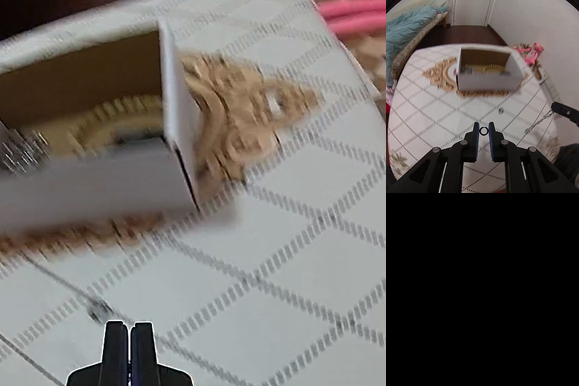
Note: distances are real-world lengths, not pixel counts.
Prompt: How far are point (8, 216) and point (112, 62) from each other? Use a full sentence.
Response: Measured point to point, point (8, 216) and point (112, 62) are 5.6 in apart.

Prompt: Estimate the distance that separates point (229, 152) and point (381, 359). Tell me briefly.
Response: distance from point (229, 152) to point (381, 359) is roughly 6.9 in

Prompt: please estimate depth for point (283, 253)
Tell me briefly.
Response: Point (283, 253) sits 9.8 in from the camera.

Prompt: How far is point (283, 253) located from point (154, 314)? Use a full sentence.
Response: Measured point to point, point (283, 253) and point (154, 314) are 3.5 in apart.

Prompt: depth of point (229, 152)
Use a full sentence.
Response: Seen from the camera, point (229, 152) lies at a depth of 11.7 in.

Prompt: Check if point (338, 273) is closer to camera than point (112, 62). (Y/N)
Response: Y

